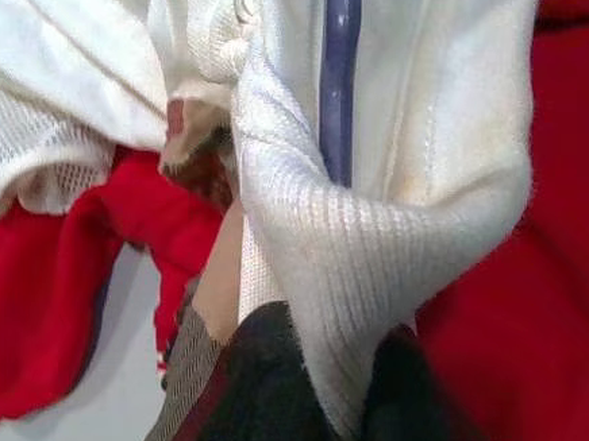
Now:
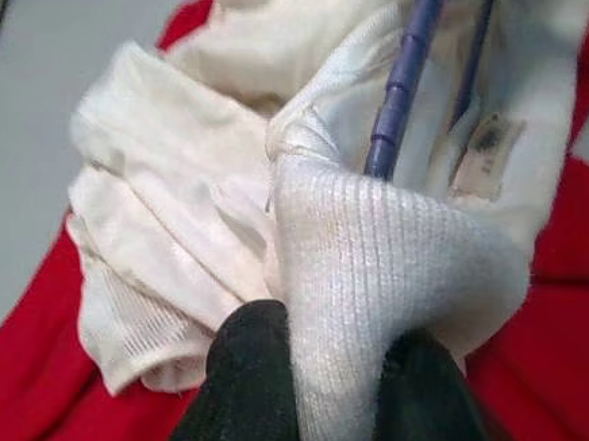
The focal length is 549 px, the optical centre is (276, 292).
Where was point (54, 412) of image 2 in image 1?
out of view
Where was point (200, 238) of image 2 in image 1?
[72, 8]
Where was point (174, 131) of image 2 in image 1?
out of view
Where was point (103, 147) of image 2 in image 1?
out of view
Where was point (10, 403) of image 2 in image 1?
out of view
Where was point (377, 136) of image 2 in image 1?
moved
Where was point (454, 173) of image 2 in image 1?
out of view
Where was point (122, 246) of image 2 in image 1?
out of view
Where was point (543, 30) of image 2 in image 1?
out of view
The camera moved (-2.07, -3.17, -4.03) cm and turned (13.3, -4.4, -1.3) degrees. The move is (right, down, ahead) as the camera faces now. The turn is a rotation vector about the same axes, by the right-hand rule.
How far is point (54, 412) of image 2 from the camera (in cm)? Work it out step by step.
Same point in image 1: out of view, so can't triangulate
Depth: about 33.8 cm
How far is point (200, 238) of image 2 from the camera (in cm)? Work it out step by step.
Same point in image 1: (72, 8)
Lens distortion: too large to triangulate
Depth: about 26.5 cm
